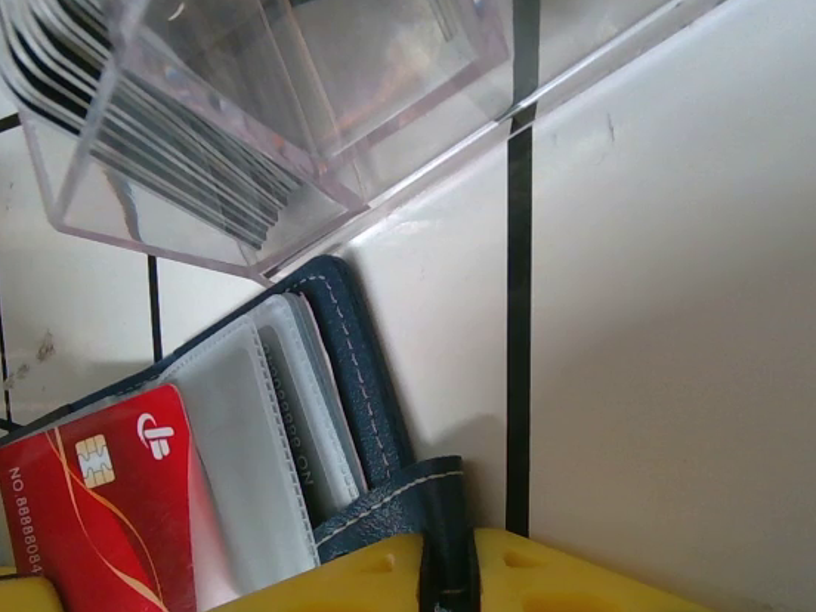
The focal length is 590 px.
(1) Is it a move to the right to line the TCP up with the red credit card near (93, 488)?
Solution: nope
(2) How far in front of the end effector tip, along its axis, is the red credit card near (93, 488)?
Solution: 35 mm
